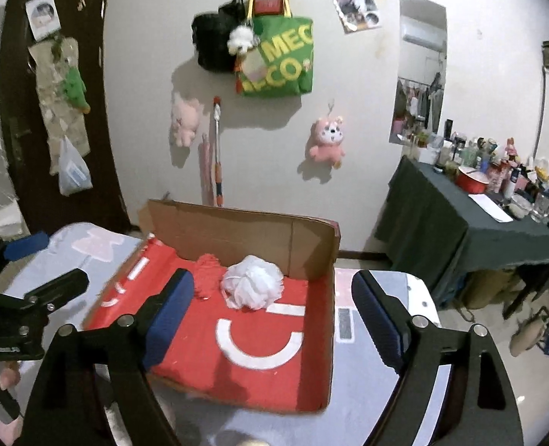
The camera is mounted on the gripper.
more remote of point (251,63) and point (108,181) - Point (108,181)
sensor-to-point (322,17) distance - 30.4 in
camera range to point (277,290) - 14.7 in
range offset point (346,111) behind point (295,390) - 30.3 in
3D distance between point (277,290) and point (346,111) - 39.2 in
camera-to-point (431,327) distance - 2.5 in
